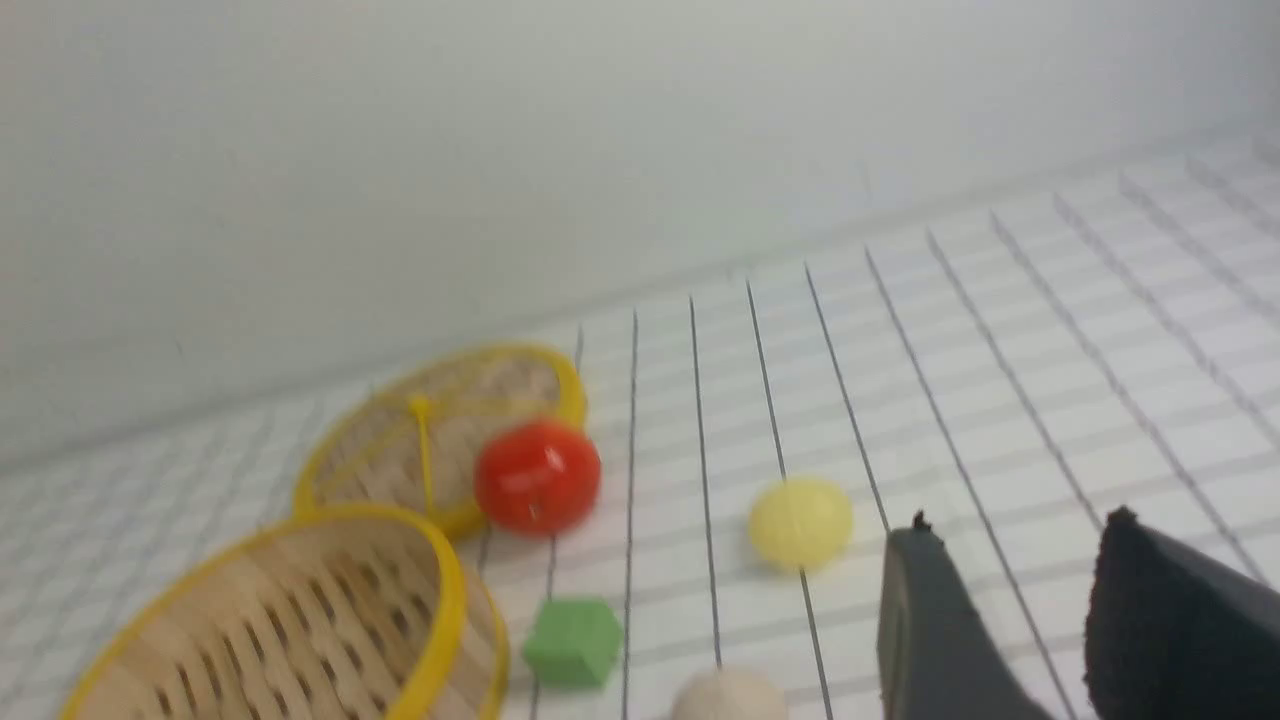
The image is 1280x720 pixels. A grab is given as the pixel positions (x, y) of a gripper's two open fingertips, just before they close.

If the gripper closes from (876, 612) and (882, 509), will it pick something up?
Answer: No

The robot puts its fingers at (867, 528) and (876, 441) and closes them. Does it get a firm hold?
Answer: No

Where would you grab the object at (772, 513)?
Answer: [[737, 543], [871, 513]]

